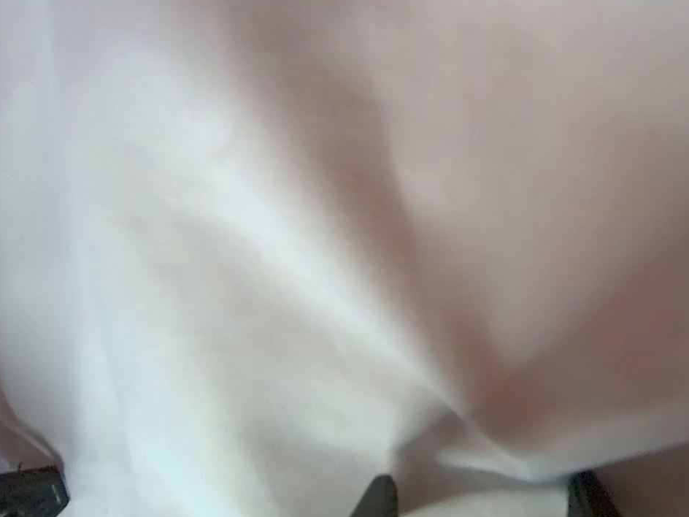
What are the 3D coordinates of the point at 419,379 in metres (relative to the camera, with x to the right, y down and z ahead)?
(0.016, 0.022, 0.099)

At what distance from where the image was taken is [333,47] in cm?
7.3

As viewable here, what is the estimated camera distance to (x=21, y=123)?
0.454 ft

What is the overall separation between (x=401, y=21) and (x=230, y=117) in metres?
0.032

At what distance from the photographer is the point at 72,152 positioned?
121mm

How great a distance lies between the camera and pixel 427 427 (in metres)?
0.104

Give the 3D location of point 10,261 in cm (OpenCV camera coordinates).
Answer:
(-9.6, 0.0, 18.2)

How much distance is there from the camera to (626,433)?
0.249 ft

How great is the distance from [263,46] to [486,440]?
7.7 centimetres

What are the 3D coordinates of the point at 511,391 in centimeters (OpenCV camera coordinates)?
(3.1, 2.3, 8.8)

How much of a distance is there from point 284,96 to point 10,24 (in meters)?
0.078

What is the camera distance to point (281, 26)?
0.249 ft

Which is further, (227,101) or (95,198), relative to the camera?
(95,198)

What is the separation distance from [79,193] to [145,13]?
0.162 feet

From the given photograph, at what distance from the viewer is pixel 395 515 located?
0.311 feet

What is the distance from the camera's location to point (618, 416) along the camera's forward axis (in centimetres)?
7.6

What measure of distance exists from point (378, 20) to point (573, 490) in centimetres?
8.3

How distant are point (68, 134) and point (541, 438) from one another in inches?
4.40

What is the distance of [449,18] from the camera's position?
2.54 inches
